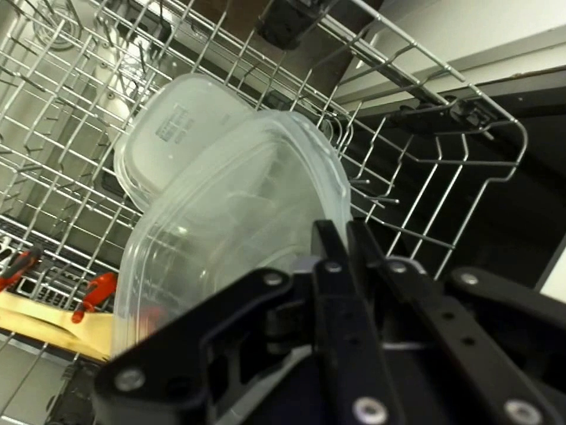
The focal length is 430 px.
Input: Is the upturned container at column 180, row 124 or is pixel column 188, row 315 the farther one from the camera?
Output: the upturned container at column 180, row 124
Input: Of the two, pixel column 50, row 264 and pixel column 165, row 172, which one is farther back?
Output: pixel column 50, row 264
Input: What's the camera's distance to pixel column 167, row 379, in meters?
Output: 0.085 m
Input: Pixel column 167, row 379 from the upturned container at column 180, row 124, distance, in meters?
Output: 0.393 m
Input: Using depth, how far is pixel column 165, row 172 from pixel column 434, row 261, in meters?
Output: 0.316 m
